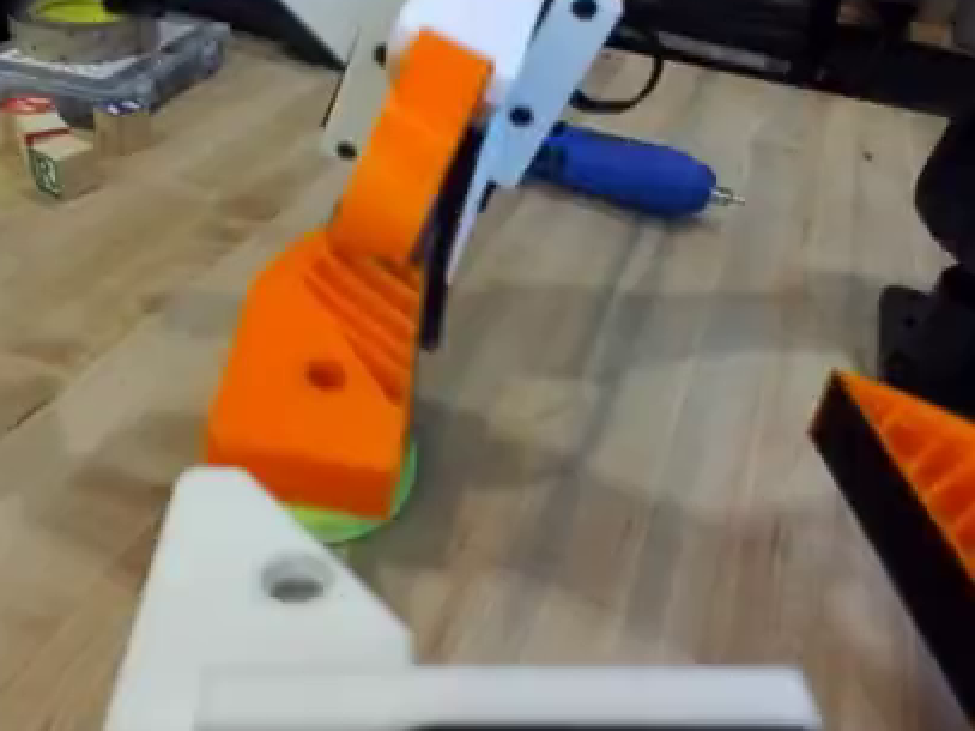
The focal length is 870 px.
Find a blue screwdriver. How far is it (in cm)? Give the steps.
Location: (624, 166)
Edge pixels: (622, 208), (643, 141)
Span in the image = √((643 - 622)² + (208 - 141)²) = 70 px
Real span ≈ 4.7 cm
Distance = focal length × real span / span in the image = 870 × 4.7 / 70 = 58.4 cm
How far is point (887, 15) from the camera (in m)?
1.496
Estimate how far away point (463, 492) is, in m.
0.392
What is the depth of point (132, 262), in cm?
52.0
